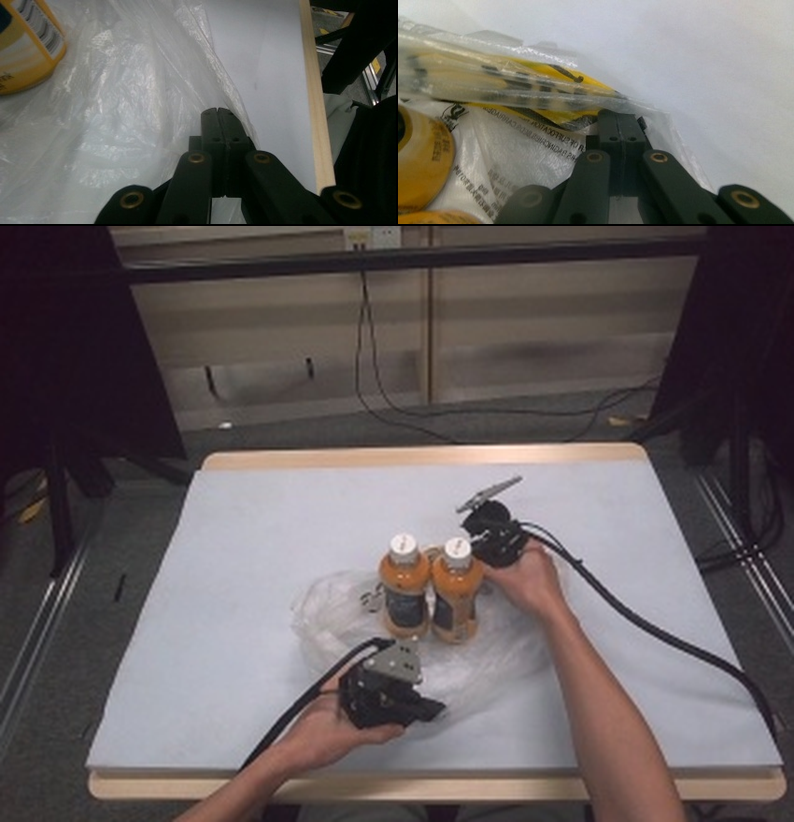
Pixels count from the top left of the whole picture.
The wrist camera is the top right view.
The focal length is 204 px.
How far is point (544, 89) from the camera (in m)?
0.096
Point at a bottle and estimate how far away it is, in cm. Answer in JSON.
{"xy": [420, 158], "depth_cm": 9.5}
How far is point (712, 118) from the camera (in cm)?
11.2
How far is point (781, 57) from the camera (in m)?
0.122
